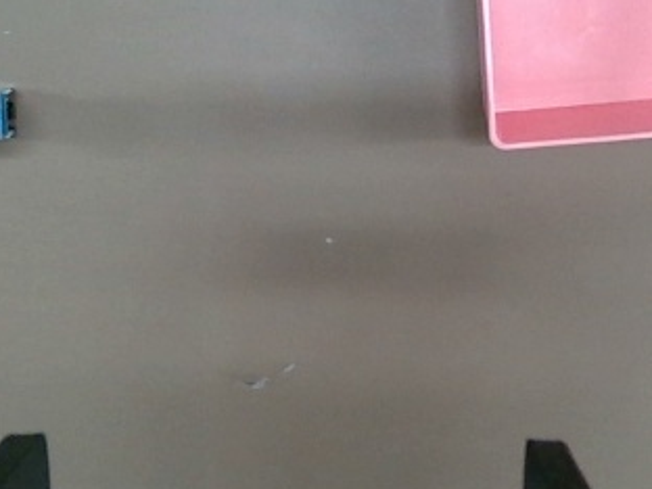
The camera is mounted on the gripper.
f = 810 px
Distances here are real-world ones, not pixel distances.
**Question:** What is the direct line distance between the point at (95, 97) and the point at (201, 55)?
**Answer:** 73 mm

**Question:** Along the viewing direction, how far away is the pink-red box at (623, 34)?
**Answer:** 474 mm

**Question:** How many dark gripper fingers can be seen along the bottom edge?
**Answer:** Two dark gripper fingers can be seen.

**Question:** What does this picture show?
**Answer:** It shows a mostly bare grey-brown surface with a pink tray partly in view at the top right, a small piece of a blue object at the left edge, and dark gripper tips in the bottom corners.

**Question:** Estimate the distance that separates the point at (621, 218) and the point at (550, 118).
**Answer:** 89 mm

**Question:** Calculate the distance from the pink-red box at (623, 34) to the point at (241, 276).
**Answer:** 283 mm

